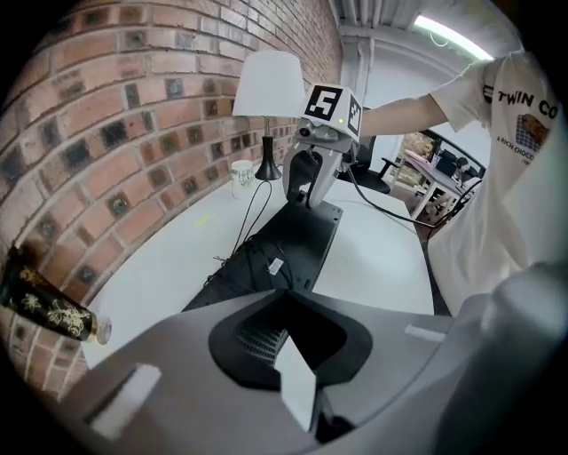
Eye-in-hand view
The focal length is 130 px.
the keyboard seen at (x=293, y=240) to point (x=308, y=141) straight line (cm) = 17.3
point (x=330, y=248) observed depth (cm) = 24.7
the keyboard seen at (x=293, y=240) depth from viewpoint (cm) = 23.0
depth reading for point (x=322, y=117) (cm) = 15.8
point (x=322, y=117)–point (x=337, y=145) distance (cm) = 4.7
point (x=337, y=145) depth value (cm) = 17.9
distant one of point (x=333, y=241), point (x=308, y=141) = point (x=333, y=241)
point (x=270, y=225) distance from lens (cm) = 24.6
